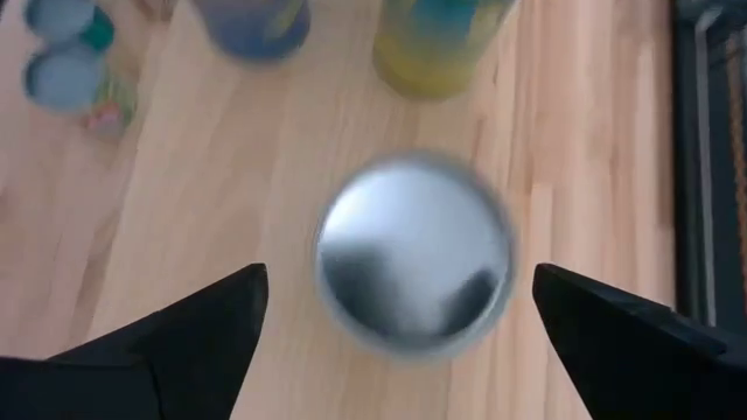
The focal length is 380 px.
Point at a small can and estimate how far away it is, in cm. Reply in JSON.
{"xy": [76, 86], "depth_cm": 32.4}
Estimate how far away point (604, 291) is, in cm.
8.5
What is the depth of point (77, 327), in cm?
33.4
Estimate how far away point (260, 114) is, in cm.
23.0
